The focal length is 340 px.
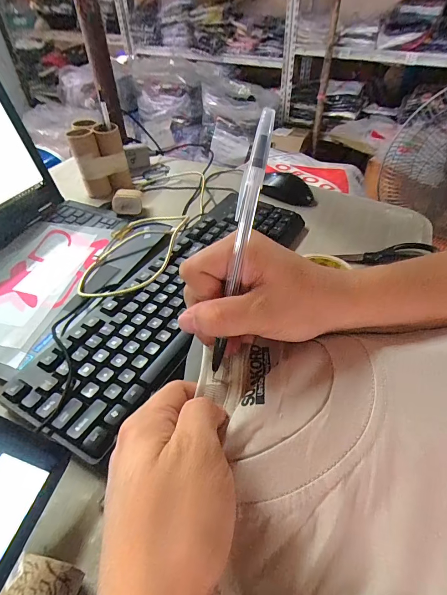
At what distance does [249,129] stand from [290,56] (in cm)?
41.5

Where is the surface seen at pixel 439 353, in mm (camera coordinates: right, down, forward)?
(140, 36, 208)

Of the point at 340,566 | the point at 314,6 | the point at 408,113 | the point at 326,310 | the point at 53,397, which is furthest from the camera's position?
the point at 408,113

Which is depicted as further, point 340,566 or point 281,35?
point 281,35

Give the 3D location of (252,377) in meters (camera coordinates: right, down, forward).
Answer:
(0.019, 0.054, 0.219)

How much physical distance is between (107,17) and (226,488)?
262.3 cm

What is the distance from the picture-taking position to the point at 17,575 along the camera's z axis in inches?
8.04

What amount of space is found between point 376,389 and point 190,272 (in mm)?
130

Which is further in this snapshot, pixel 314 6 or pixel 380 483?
pixel 314 6

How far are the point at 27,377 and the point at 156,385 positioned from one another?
126 mm

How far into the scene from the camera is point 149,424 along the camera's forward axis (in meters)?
0.165

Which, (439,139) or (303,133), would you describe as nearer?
(439,139)

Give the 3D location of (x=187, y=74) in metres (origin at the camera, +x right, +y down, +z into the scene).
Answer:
(-0.197, -1.275, 2.019)

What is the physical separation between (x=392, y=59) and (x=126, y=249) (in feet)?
7.273

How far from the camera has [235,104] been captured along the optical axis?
2.000 m

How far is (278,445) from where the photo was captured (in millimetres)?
176

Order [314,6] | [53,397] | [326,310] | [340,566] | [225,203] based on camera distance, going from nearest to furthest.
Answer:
[340,566] → [326,310] → [53,397] → [225,203] → [314,6]

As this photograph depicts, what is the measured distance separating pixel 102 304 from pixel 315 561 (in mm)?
326

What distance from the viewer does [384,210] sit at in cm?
59.4

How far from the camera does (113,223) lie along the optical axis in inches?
21.50

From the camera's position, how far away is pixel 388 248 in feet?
1.617

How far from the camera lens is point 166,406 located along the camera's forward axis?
0.181 m

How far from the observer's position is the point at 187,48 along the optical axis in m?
2.036
